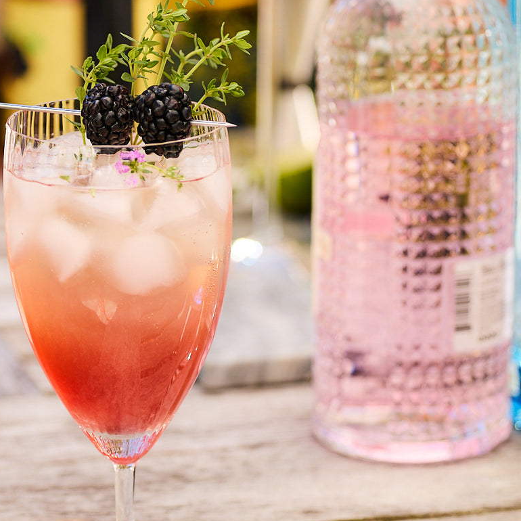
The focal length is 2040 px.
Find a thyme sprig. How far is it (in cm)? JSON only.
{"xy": [165, 49], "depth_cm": 74.5}
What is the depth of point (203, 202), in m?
0.76
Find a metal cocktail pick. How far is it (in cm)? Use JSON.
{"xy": [41, 107], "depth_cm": 76.9}
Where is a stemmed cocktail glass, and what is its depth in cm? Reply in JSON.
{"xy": [118, 325], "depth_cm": 76.2}
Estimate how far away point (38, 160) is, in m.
0.76
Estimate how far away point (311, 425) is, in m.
0.95
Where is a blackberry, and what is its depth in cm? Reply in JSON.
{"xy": [163, 118], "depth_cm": 73.3}
